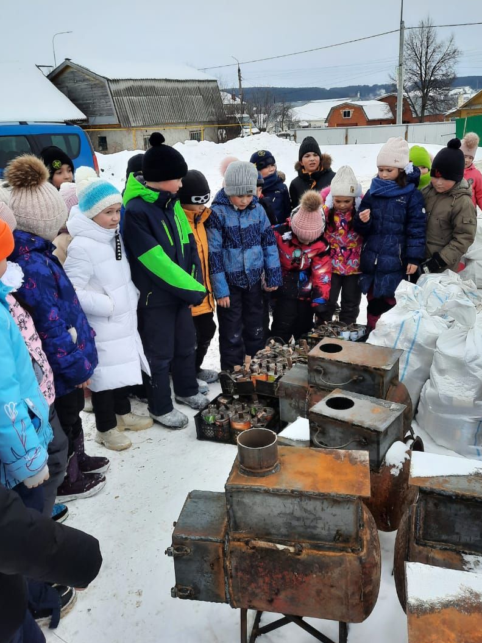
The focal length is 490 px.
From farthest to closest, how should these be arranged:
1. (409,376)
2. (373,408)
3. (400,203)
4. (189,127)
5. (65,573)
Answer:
1. (189,127)
2. (400,203)
3. (409,376)
4. (373,408)
5. (65,573)

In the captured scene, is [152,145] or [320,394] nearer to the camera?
[320,394]

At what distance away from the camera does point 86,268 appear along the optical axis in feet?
10.2

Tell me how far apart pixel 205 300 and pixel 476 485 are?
266cm

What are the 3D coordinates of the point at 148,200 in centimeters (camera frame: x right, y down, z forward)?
(-65, -85, 339)

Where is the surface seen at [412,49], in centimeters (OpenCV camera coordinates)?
(1428, -2261, 4059)

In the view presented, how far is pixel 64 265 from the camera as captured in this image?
124 inches

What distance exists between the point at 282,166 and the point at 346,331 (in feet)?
48.0

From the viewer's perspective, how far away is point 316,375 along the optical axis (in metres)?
2.83

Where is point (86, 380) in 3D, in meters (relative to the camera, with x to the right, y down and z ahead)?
(-0.85, 0.32, 2.70)

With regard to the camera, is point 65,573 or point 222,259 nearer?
point 65,573

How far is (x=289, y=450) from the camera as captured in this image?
1.95m

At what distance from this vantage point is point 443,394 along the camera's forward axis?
322cm

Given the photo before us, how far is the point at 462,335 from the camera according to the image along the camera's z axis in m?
3.30

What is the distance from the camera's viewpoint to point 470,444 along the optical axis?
3.26m

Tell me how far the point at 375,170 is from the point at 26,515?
17.2 metres

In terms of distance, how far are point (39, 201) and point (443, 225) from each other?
3.45 meters

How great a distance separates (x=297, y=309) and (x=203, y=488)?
212 cm

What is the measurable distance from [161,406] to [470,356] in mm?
2165

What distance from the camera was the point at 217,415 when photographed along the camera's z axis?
138 inches

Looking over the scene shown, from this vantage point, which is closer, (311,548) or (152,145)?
(311,548)

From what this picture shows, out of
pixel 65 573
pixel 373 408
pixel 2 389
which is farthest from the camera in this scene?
pixel 373 408

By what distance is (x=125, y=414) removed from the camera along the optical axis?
12.5 feet
